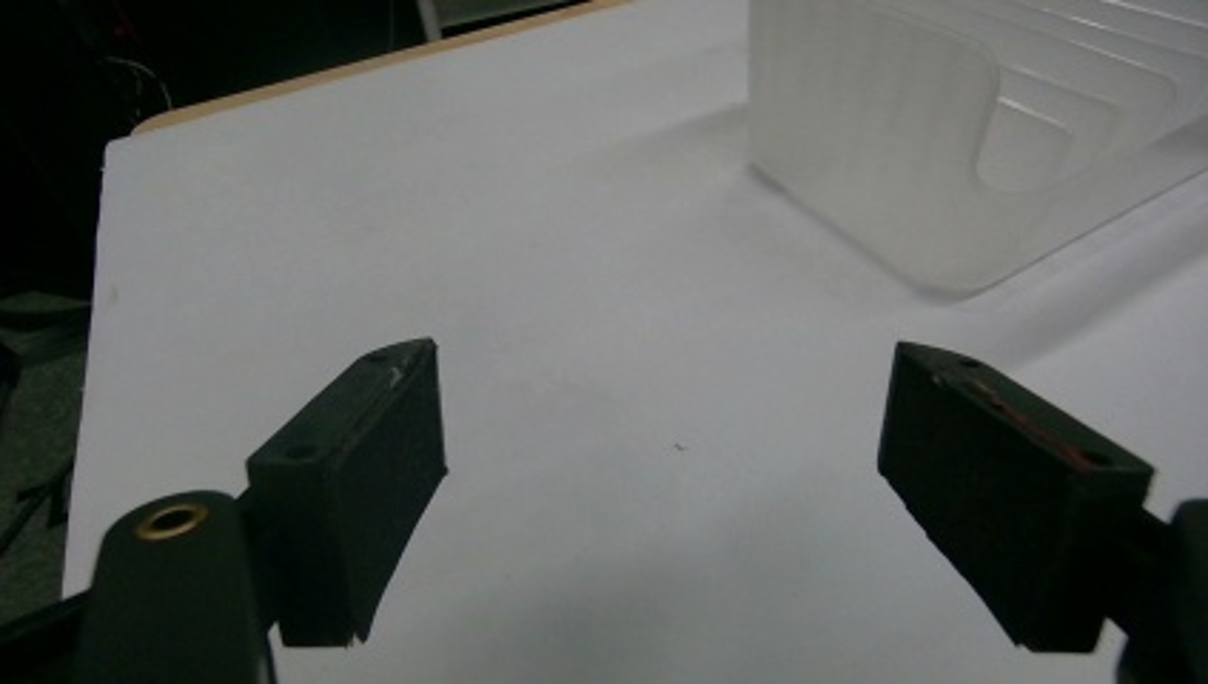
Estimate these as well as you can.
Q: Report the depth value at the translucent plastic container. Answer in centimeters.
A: 19.4 centimetres.
